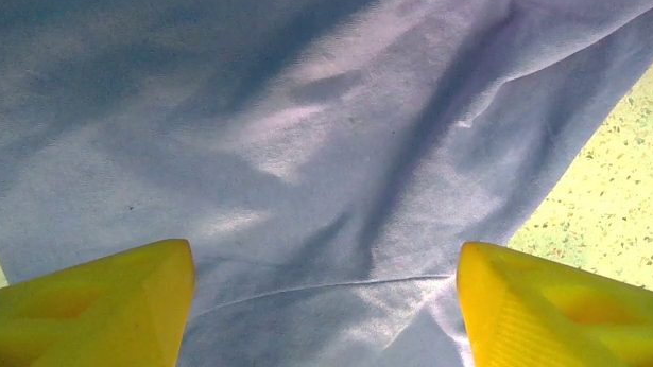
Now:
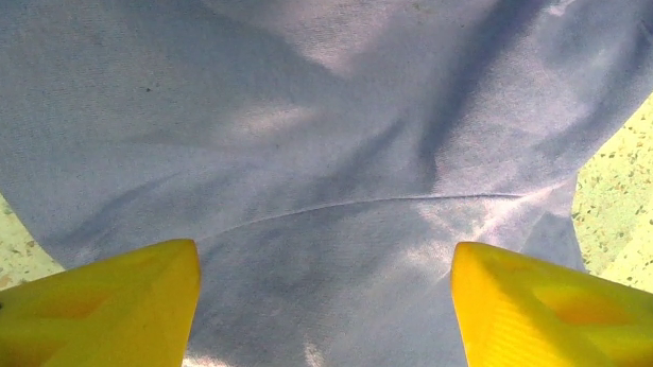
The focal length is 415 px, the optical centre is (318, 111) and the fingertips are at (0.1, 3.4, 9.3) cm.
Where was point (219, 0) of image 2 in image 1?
[185, 134]
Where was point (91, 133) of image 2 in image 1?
[87, 244]
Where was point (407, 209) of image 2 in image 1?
[348, 293]
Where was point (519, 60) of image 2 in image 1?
[435, 167]
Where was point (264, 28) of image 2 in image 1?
[223, 151]
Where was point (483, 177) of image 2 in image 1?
[412, 264]
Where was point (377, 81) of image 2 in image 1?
[322, 183]
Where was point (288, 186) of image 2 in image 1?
[251, 274]
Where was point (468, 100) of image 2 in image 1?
[396, 200]
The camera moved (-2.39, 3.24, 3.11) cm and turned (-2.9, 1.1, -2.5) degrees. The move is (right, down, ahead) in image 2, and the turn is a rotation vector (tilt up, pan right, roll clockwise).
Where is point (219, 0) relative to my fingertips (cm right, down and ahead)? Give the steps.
Same point in image 1: (185, 134)
Lens distortion: small
With the camera's turn undone = (185, 134) rotated by (2.9, -1.1, 2.5) degrees = (176, 107)
Parallax in y = 107 - 0 = 107 px
Pixels from centre = 107 - 111 = -4 px
Depth = (focal length × move down - pixels from centre × move ahead) / parallax = (415 × 3.24 - (-4) × 3.11) / 107 = (1344.6 - (-12.44)) / 107 = 1357.04 / 107 = 12.7 cm
Right of the camera = (x - centre x) × depth / focal length = (219 - 318) × 12.7 / 415 = -3.0 cm
Down from the camera = (y - centre y) × depth / focal length = (0 - 111) × 12.7 / 415 = -3.4 cm
From the fingertips = (right, down, depth) - fingertips = (-3.0, -3.4, 12.7) - (0.1, 3.4, 9.3) = (-3.1, -6.8, 3.4) cm
Between the fingers? no
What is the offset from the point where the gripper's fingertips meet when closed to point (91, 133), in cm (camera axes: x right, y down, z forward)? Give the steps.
Same point in image 1: (87, 244)
Lens distortion: small
With the camera's turn undone = (87, 244) rotated by (2.9, -1.1, 2.5) degrees = (75, 212)
Parallax in y = 212 - 133 = 79 px
Pixels from centre = 212 - 111 = 101 px
Depth = (focal length × move down - pixels from centre × move ahead) / parallax = (415 × 3.24 - 101 × 3.11) / 79 = (1344.6 - 314.11) / 79 = 1030.49 / 79 = 13.0 cm
Right of the camera = (x - centre x) × depth / focal length = (91 - 318) × 13.0 / 415 = -7.1 cm
Down from the camera = (y - centre y) × depth / focal length = (133 - 111) × 13.0 / 415 = 0.7 cm
From the fingertips = (right, down, depth) - fingertips = (-7.1, 0.7, 13.0) - (0.1, 3.4, 9.3) = (-7.2, -2.7, 3.7) cm
Between the fingers? no
